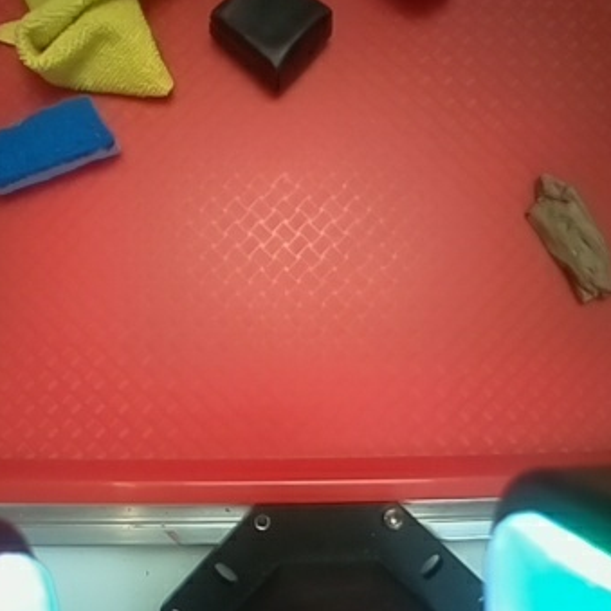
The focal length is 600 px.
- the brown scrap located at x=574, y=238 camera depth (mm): 277
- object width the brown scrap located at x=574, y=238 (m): 0.025
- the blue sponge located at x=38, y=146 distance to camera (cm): 27.2
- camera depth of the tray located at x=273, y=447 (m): 0.277
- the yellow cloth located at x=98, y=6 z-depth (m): 0.263
